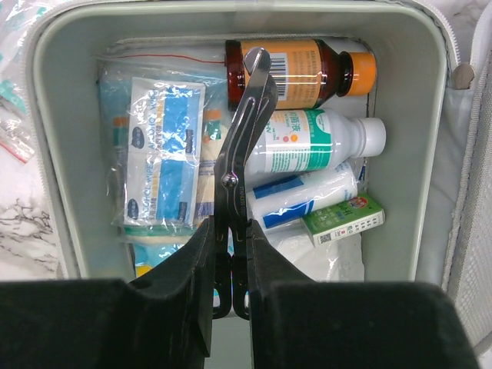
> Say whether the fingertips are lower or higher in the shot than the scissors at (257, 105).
Lower.
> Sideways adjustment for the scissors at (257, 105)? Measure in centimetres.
Right 1.0 cm.
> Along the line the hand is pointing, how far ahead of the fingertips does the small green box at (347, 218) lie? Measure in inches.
About 1.8 in.
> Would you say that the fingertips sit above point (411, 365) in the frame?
Yes.
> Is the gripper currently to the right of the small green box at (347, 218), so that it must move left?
No.
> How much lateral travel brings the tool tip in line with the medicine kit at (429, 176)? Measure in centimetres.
Right 11.7 cm.
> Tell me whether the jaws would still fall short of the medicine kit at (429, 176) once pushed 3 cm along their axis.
Yes.
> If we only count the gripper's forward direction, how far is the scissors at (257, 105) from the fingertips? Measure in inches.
About 0.8 in.
